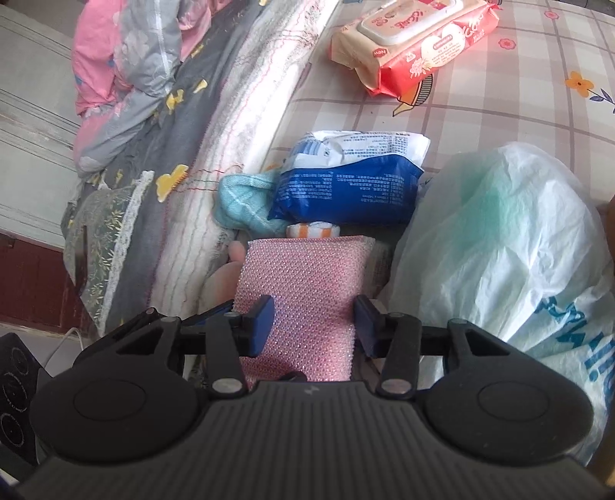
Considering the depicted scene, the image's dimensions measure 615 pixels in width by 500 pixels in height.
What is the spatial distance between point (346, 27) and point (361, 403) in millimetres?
369

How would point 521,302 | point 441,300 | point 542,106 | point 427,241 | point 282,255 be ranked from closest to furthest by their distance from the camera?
point 521,302 < point 441,300 < point 427,241 < point 282,255 < point 542,106

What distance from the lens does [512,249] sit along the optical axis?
0.099 m

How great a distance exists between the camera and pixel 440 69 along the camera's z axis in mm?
261

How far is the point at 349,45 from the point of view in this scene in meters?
0.279

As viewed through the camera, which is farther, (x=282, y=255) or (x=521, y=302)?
(x=282, y=255)

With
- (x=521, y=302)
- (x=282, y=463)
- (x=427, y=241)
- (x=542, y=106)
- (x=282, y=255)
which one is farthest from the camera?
(x=542, y=106)

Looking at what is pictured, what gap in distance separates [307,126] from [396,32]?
157 millimetres

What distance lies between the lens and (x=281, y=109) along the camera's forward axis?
14.03 inches

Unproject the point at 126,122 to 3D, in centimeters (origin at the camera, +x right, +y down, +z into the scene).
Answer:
(-57.4, -34.7, 70.3)

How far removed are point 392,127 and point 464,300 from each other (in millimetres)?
220

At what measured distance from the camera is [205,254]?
0.317 metres

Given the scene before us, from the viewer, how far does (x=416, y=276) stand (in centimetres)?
13.7

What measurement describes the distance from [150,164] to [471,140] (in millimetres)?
562

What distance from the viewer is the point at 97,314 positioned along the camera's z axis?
1.432 ft

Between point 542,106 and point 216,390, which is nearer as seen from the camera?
point 216,390

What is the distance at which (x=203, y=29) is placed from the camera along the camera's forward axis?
0.683 metres

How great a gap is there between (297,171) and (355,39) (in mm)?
177

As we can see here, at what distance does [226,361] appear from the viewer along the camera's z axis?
6.6cm

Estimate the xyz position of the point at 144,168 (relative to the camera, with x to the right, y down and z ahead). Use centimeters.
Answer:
(-36.5, -14.6, 53.8)

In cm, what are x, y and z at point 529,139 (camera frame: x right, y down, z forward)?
(19.7, -8.7, 19.5)

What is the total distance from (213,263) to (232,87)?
0.936 feet

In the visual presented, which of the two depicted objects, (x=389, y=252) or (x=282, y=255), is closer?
(x=282, y=255)
